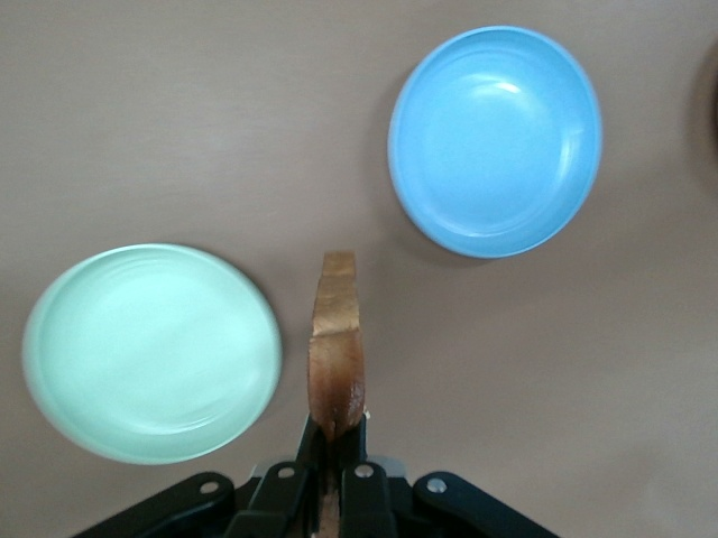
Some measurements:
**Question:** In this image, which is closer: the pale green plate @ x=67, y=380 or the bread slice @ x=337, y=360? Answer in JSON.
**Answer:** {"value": "bread slice"}

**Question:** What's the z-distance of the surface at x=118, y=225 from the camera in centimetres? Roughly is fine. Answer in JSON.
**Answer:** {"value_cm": 37}

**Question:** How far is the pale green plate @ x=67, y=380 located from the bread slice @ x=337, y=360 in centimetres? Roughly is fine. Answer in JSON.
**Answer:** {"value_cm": 35}

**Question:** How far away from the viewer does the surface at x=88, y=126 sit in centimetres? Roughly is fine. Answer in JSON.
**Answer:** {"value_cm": 35}

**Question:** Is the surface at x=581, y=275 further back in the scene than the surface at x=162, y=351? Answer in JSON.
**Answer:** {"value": true}

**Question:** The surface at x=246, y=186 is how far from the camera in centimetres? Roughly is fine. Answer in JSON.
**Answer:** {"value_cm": 38}

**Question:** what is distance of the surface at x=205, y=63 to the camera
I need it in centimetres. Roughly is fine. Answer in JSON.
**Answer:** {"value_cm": 35}

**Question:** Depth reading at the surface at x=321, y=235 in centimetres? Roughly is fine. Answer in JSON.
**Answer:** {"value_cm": 40}

